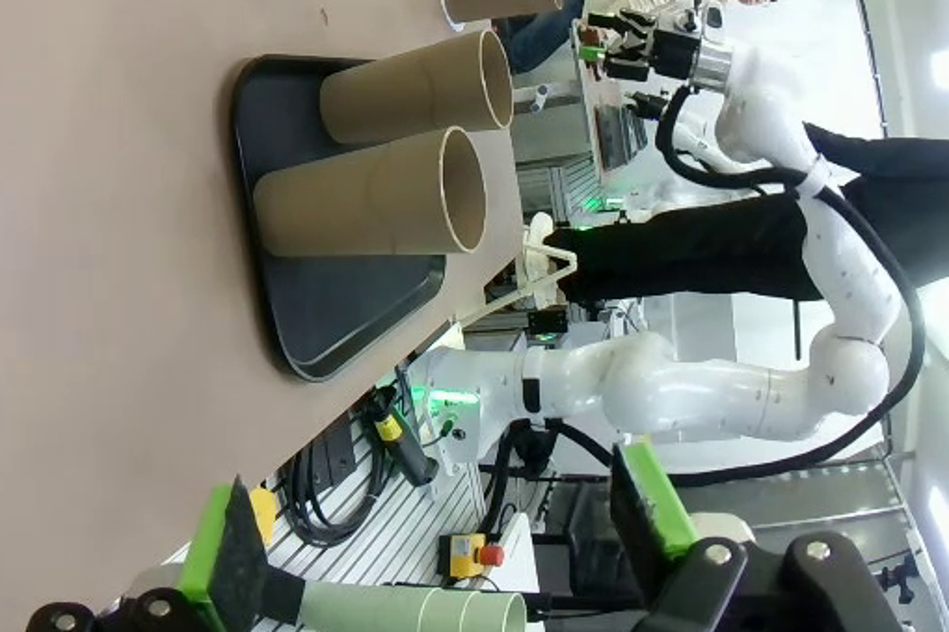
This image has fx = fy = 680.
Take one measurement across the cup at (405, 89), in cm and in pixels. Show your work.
True size: about 16.3 cm
Endpoints: (321, 98), (510, 78)
Apparent size = sqrt((510 - 321)^2 + (98 - 78)^2) = 190 px
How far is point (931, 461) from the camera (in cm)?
285.9
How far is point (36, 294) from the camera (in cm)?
29.4
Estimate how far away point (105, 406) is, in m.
0.328
